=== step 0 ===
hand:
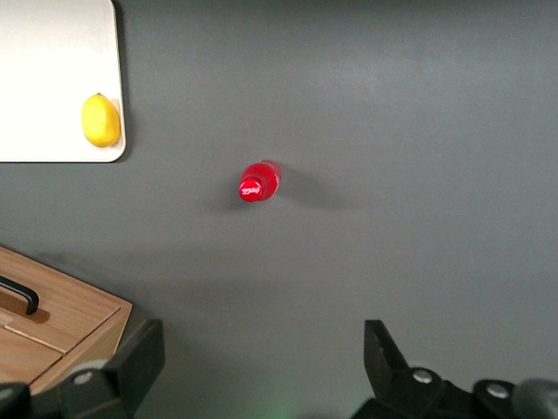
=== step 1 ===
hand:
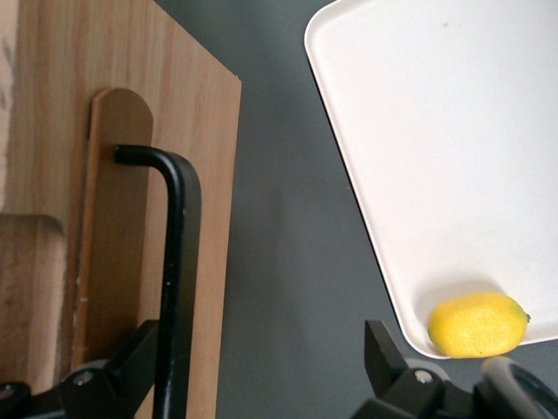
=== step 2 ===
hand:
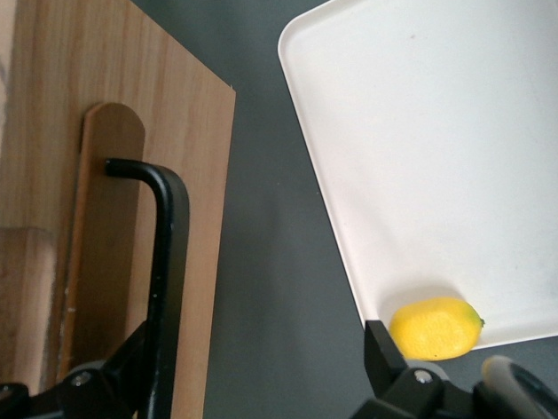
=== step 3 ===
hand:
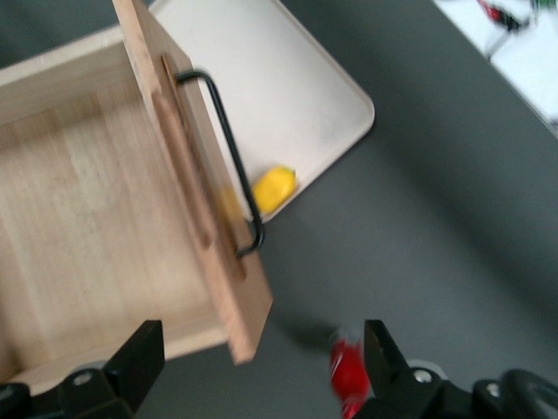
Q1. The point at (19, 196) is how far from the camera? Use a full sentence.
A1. The distance from the camera to the point at (19, 196) is 35.4cm.

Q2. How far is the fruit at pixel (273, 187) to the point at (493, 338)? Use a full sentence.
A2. Measured in 3D, the distance from the fruit at pixel (273, 187) to the point at (493, 338) is 42.5cm.

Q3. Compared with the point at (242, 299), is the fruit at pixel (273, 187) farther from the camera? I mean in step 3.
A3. yes

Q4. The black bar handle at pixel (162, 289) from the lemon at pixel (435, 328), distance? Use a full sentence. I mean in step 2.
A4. Going straight from the black bar handle at pixel (162, 289) to the lemon at pixel (435, 328) covers 27.0cm.

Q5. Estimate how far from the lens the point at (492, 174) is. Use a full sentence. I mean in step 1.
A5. By my estimate, the point at (492, 174) is 32.5cm from the camera.

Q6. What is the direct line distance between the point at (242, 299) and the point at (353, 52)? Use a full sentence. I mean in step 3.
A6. A string stretched from the point at (242, 299) to the point at (353, 52) would measure 43.6cm.

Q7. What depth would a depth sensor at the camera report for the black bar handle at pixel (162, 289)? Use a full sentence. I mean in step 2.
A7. Looking through the camera, the black bar handle at pixel (162, 289) is about 11.6cm away.

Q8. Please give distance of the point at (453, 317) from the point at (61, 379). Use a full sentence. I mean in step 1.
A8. The point at (453, 317) and the point at (61, 379) sit about 29.8cm from each other.

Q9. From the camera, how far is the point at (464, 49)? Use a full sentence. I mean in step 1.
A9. Looking through the camera, the point at (464, 49) is about 33.0cm away.

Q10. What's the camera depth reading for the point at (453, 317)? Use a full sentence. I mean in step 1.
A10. From where the picture was taken, the point at (453, 317) is about 30.3cm away.

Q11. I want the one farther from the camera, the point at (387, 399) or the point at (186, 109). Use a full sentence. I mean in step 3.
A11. From the camera's viewpoint, the farther of the point at (387, 399) and the point at (186, 109) is the point at (186, 109).

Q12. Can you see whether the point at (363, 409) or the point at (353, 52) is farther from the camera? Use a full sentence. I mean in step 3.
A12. For the point at (363, 409) versus the point at (353, 52), the deeper object is the point at (353, 52).

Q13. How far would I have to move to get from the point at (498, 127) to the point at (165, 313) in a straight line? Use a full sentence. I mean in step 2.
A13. Measured in 3D, the distance from the point at (498, 127) to the point at (165, 313) is 34.3cm.

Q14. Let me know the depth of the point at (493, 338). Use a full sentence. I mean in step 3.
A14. Measured from the camera, the point at (493, 338) is 53.7cm away.

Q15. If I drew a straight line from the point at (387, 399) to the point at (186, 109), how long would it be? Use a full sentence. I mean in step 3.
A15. The point at (186, 109) lies at a distance from the point at (387, 399) of about 21.7cm.

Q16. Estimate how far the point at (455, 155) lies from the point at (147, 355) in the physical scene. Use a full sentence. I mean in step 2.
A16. The distance of the point at (147, 355) from the point at (455, 155) is about 32.7cm.

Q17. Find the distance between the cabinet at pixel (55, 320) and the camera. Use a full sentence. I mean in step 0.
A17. Along the camera's viewing axis, the cabinet at pixel (55, 320) is 51.4cm out.

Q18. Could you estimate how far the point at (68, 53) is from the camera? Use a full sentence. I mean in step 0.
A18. The image puts the point at (68, 53) at a depth of 55.4cm.

